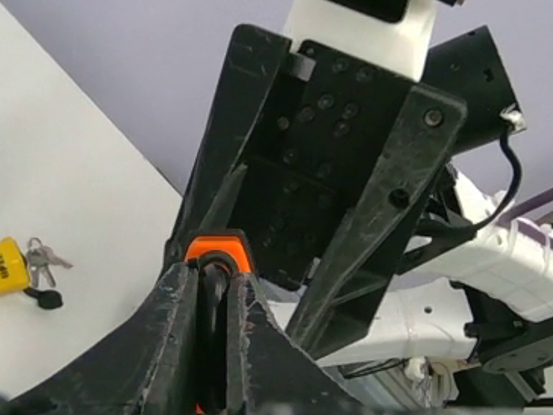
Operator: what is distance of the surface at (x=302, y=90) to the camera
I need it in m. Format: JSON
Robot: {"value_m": 0.258}
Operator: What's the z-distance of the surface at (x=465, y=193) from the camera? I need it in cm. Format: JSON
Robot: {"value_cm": 42.7}
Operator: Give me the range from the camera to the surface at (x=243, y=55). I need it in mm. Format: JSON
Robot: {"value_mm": 248}
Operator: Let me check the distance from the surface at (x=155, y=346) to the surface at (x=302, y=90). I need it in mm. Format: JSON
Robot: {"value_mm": 178}
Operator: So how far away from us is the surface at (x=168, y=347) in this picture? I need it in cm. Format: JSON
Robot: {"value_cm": 9.5}
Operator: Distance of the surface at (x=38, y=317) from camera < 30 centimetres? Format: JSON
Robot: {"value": false}
